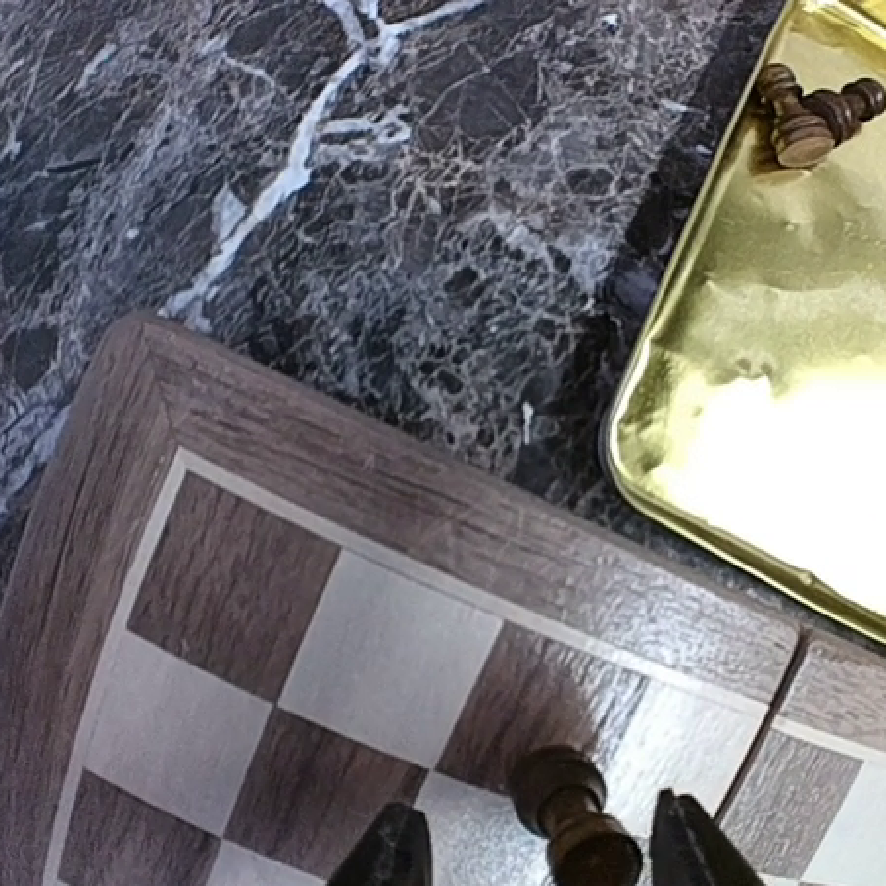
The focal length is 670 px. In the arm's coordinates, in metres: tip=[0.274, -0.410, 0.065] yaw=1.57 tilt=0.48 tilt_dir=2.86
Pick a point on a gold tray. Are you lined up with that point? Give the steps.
Gold tray: at (877, 406)
Going straight down, the gripper lands at: (542, 829)
Offset right in the image ~ 0.092 m
Offset up in the image ~ 0.071 m
Image right, in the arm's axes = (cos(yaw), sin(yaw)) = (cos(1.57), sin(1.57)) = (0.001, 1.000)
Image up, in the arm's axes = (-sin(yaw), cos(yaw)) = (-1.000, 0.001)
Move = offset right * image right + offset up * image up = 0.092 * (0.001, 1.000) + 0.071 * (-1.000, 0.001) = (-0.071, 0.092) m
Target = tip + move = (0.274, -0.410) + (-0.071, 0.092) = (0.203, -0.318) m
Distance to move = sqrt((-0.071)**2 + 0.092**2) = 0.116 m
Lined up (within 0.02 m)? 0.116 >= 0.02, so no
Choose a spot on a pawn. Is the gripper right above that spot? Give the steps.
Pawn: at (802, 138)
Going straight down, the gripper lands at: (542, 829)
Offset right in the image ~ 0.073 m
Offset up in the image ~ 0.137 m
Image right, in the arm's axes = (cos(yaw), sin(yaw)) = (cos(1.57), sin(1.57)) = (0.001, 1.000)
Image up, in the arm's axes = (-sin(yaw), cos(yaw)) = (-1.000, 0.001)
Move = offset right * image right + offset up * image up = 0.073 * (0.001, 1.000) + 0.137 * (-1.000, 0.001) = (-0.137, 0.073) m
Target = tip + move = (0.274, -0.410) + (-0.137, 0.073) = (0.137, -0.337) m
Distance to move = sqrt((-0.137)**2 + 0.073**2) = 0.155 m
Lined up (within 0.02 m)? 0.155 >= 0.02, so no
